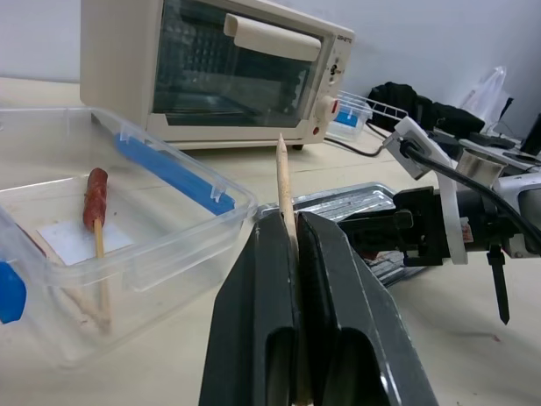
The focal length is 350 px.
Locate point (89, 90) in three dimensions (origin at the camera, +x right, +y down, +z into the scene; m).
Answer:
(-0.242, -0.151, 0.455)

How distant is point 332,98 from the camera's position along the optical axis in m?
0.528

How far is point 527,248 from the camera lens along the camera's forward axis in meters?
0.239

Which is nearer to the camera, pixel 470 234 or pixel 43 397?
pixel 43 397

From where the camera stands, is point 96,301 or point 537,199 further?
point 537,199

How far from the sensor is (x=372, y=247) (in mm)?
281

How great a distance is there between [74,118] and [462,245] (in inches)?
13.21

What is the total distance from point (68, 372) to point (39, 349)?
1.9 cm

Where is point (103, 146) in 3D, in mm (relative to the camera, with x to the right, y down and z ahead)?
(-163, -56, 334)

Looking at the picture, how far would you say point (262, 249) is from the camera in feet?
0.243

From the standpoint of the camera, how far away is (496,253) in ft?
0.841

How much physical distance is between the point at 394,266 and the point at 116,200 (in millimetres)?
253

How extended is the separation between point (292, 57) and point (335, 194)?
0.171 m

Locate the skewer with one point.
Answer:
[284,179]

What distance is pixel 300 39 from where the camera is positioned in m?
0.391

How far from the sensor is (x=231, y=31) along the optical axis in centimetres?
34.7

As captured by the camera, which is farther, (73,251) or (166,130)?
(166,130)

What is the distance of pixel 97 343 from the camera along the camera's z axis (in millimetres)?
170
